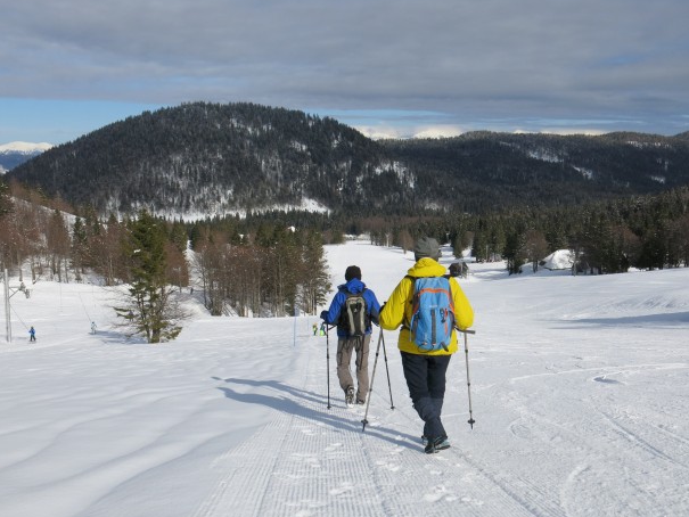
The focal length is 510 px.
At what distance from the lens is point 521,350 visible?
14497 mm

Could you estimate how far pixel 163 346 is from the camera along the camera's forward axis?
23044 millimetres

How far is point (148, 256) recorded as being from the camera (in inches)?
1276

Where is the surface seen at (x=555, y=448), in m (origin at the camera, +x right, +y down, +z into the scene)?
(2.17, 1.95, 5.27)

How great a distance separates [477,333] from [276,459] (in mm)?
17027

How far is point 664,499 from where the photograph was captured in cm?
389

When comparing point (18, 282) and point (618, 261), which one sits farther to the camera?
point (618, 261)

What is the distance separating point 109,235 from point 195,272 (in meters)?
12.7

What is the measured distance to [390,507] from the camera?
3.99 meters

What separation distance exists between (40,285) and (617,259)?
253 ft

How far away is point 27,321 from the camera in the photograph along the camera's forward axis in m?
43.8

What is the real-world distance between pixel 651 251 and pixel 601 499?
84.6m

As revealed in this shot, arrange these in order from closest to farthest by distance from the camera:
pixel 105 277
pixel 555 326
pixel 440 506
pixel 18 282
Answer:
pixel 440 506, pixel 555 326, pixel 18 282, pixel 105 277

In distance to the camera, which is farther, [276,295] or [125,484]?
[276,295]

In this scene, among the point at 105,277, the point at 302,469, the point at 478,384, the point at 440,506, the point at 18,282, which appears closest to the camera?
the point at 440,506

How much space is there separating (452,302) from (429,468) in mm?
1612

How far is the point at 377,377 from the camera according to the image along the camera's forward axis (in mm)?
10439

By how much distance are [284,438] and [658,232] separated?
84770mm

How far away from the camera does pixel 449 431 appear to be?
6.17m

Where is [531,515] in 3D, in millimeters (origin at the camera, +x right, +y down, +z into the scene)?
(1379, 1897, 3774)

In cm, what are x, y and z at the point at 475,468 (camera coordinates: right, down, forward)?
(123, 197, 478)

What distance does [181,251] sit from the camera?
260ft
